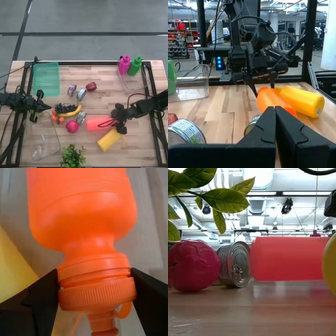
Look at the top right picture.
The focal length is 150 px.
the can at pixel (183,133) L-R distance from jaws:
Left: 14.8 centimeters.
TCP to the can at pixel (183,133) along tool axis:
12.2 centimeters.
